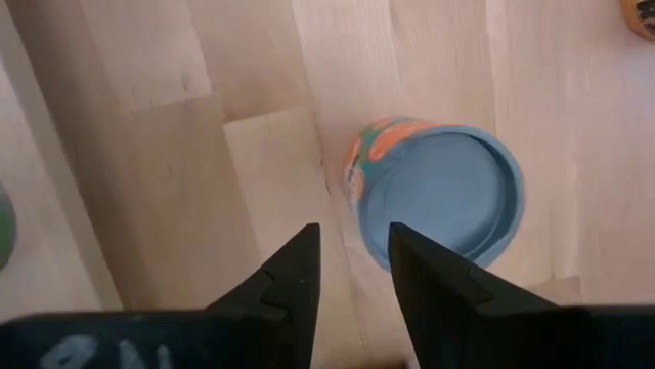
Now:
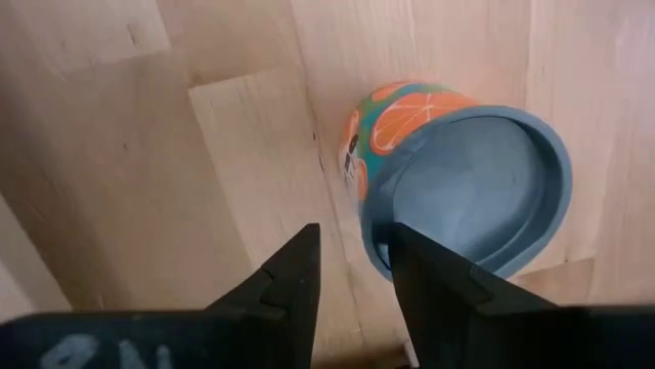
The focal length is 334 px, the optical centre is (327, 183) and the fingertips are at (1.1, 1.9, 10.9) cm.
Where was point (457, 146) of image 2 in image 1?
[431, 159]
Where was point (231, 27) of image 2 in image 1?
[258, 77]
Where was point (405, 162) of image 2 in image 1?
[393, 167]
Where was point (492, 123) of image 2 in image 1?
[457, 139]
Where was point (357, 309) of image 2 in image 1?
[363, 323]
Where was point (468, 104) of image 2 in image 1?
[439, 124]
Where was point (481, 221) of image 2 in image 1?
[457, 227]
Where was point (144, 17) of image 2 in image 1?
[195, 70]
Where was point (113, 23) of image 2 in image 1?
[171, 74]
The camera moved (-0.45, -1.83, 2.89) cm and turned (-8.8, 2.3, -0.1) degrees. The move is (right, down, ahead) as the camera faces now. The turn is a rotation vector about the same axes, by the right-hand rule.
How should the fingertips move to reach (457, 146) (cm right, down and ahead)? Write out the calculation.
Same point in image 1: (431, 159)
Lens distortion: small
Without the rotation = (431, 159) rotated by (8.8, -2.3, 0.1) degrees = (419, 107)
Disparity in y = 107 − 146 = -39 px
Pixels from centre = 107 − 183 = -76 px
Depth = (focal length × move down − pixels from centre × move ahead) / disparity = (334 × (-1.83) − (-76) × 2.89) / (-39) = (-611.22 − (-219.64)) / (-39) = -391.58 / (-39) = 10.0 cm
Right of the camera = (x − centre x) × depth / focal length = (457 − 327) × 10.0 / 334 = 3.9 cm
Down from the camera = (y − centre y) × depth / focal length = (146 − 183) × 10.0 / 334 = -1.1 cm
From the fingertips = (right, down, depth) − fingertips = (3.9, -1.1, 10.0) − (1.1, 1.9, 10.9) = (2.8, -3.0, -0.9) cm
If I closed now, would that point be between the fingertips? no
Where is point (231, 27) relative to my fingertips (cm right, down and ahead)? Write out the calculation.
Same point in image 1: (258, 77)
Lens distortion: small
Without the rotation = (258, 77) rotated by (8.8, -2.3, 0.1) degrees = (239, 16)
Disparity in y = 16 − 27 = -11 px
Pixels from centre = 16 − 183 = -167 px
Depth = (focal length × move down − pixels from centre × move ahead) / disparity = (334 × (-1.83) − (-167) × 2.89) / (-11) = (-611.22 − (-482.63)) / (-11) = -128.59 / (-11) = 11.7 cm
Right of the camera = (x − centre x) × depth / focal length = (231 − 327) × 11.7 / 334 = -3.4 cm
Down from the camera = (y − centre y) × depth / focal length = (27 − 183) × 11.7 / 334 = -5.5 cm
From the fingertips = (right, down, depth) − fingertips = (-3.4, -5.5, 11.7) − (1.1, 1.9, 10.9) = (-4.5, -7.4, 0.8) cm
If I closed now, would that point be between the fingertips? no
